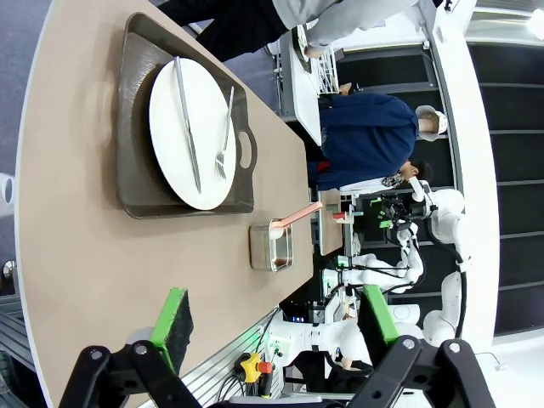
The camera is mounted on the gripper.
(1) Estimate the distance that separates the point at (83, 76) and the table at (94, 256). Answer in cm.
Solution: 20.9
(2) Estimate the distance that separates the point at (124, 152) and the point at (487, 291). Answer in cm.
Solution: 443.9
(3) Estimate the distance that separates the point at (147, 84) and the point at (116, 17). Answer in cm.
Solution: 11.4
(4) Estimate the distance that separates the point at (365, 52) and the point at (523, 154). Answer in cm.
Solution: 278.2
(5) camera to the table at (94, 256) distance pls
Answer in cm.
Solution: 30.8
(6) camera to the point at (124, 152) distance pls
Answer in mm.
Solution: 359
